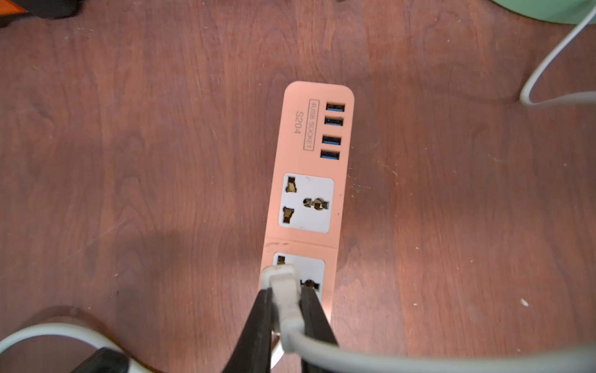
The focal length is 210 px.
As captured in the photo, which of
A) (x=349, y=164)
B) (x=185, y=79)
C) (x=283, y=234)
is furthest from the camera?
(x=185, y=79)

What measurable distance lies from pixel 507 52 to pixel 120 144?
1.148 feet

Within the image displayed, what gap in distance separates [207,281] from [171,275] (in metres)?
0.032

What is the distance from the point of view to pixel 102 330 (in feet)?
0.573

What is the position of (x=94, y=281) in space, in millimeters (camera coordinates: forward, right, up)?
(180, -169, -78)

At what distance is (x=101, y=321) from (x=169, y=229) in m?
0.090

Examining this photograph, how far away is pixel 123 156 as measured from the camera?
0.194m

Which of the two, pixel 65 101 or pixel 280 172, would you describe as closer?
pixel 280 172

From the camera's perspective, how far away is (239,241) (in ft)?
0.578

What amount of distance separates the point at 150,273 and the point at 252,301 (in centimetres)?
9.1

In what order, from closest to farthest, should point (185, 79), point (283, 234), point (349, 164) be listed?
point (283, 234)
point (349, 164)
point (185, 79)

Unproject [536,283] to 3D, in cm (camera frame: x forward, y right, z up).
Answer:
(15.7, 18.6, -6.9)

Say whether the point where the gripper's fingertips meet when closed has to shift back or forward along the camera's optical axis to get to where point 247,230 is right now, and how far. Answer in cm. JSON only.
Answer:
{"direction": "forward", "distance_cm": 8.2}

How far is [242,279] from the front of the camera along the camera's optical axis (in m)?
0.172

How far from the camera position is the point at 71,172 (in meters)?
0.195

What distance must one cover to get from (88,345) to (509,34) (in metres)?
0.431

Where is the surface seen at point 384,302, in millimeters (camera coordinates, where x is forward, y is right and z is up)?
(163, 74, -86)

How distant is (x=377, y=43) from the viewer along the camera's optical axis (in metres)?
0.187

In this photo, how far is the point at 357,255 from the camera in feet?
0.552

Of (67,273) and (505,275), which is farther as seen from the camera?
(67,273)

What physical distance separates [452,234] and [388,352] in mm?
98

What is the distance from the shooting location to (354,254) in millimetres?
168

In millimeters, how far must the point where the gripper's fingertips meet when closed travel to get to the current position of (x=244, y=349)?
35

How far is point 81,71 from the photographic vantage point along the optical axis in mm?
206

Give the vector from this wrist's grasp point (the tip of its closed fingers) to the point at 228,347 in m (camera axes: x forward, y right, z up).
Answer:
(0.072, -0.050, -0.071)

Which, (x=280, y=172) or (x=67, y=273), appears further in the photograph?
(x=67, y=273)

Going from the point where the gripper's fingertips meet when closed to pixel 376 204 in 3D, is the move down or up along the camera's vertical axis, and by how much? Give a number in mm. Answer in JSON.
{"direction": "up", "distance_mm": 36}
